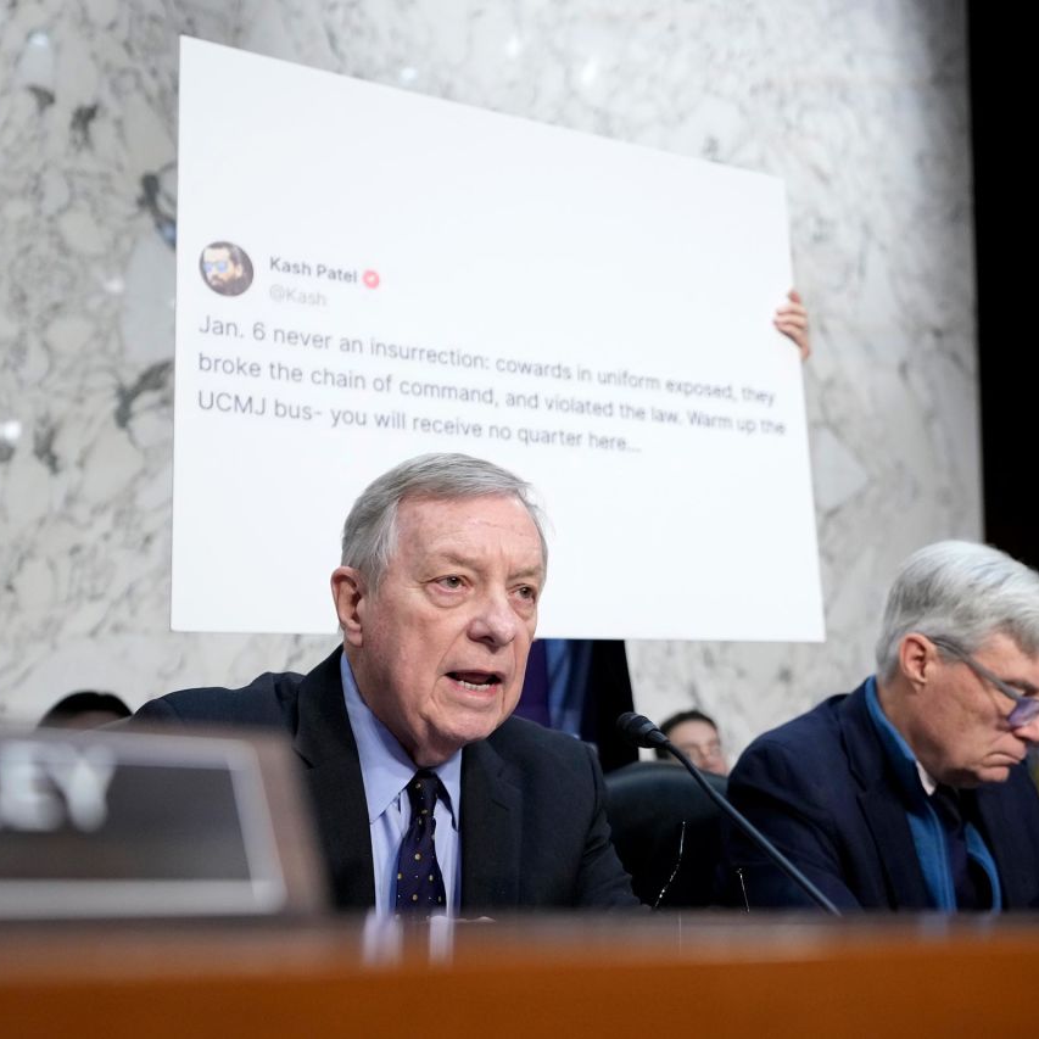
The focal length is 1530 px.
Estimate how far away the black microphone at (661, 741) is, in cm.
201.4
